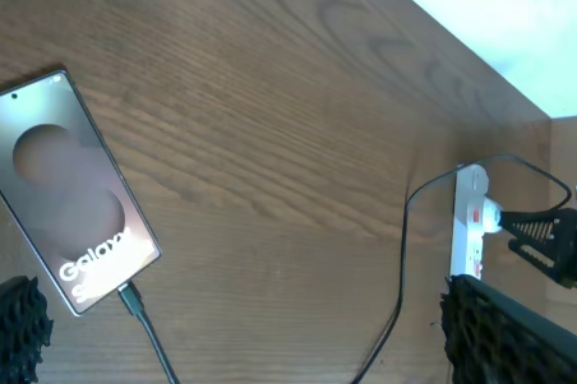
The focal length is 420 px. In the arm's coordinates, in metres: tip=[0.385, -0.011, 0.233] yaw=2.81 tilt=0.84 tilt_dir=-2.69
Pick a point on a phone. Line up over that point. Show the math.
Phone: pixel (59, 202)
Spot straight below the gripper: (22, 229)
Offset right in the picture ≈ 0.021 m
Offset up in the picture ≈ 0.018 m
Picture right, in the arm's axes = (cos(yaw), sin(yaw)) = (cos(2.81), sin(2.81)) = (-0.946, 0.326)
Picture up, in the arm's axes = (-sin(yaw), cos(yaw)) = (-0.326, -0.946)
Move = offset right * picture right + offset up * picture up = 0.021 * (-0.946, 0.326) + 0.018 * (-0.326, -0.946) = (-0.026, -0.010) m
Target = tip + move = (0.385, -0.011) + (-0.026, -0.010) = (0.359, -0.021) m
Length of the move = sqrt((-0.026)^2 + (-0.010)^2) = 0.028 m
Already lined up (within 0.02 m)? 0.028 >= 0.02, so no
